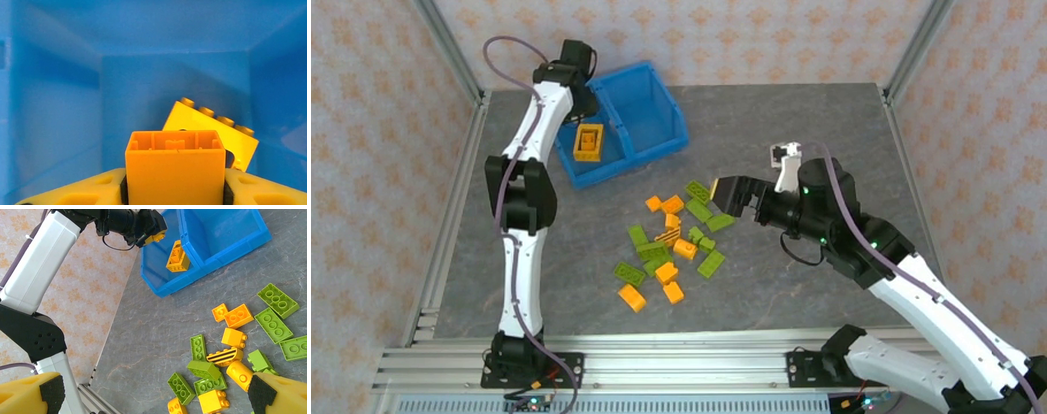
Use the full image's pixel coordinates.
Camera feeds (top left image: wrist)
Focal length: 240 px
From the end effector fingertips to the orange brick at (x=174, y=169) it is 2 centimetres.
